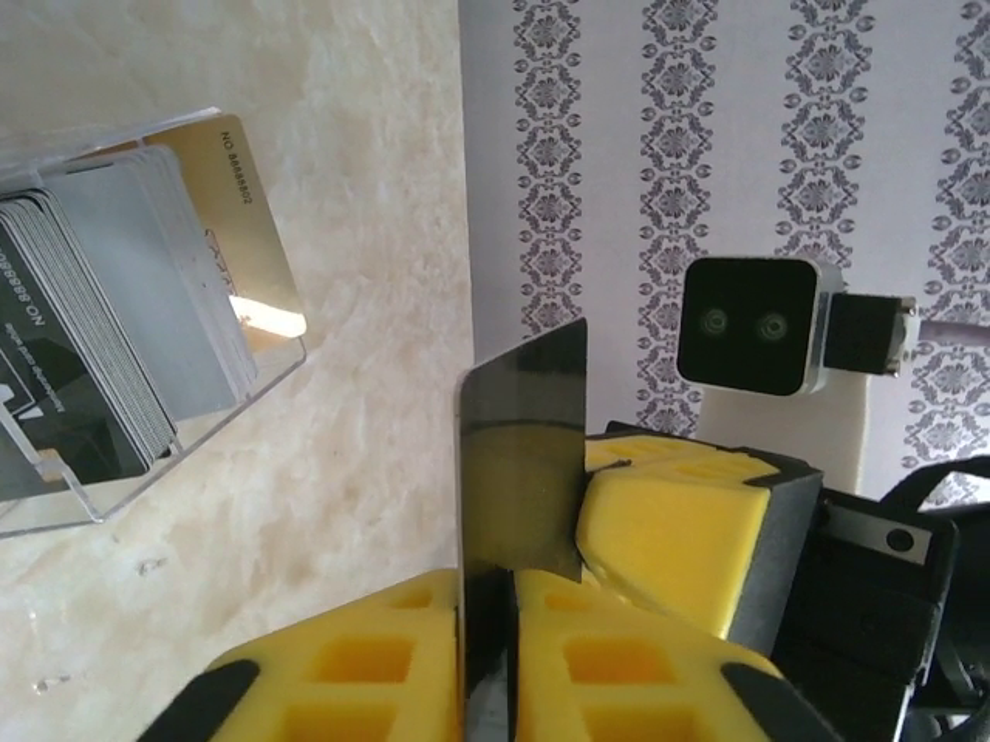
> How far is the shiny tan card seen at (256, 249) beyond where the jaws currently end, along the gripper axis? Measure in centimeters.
Roughly 15.5 cm.
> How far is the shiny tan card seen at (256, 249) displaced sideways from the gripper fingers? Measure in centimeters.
It comes to 8.8 cm left.
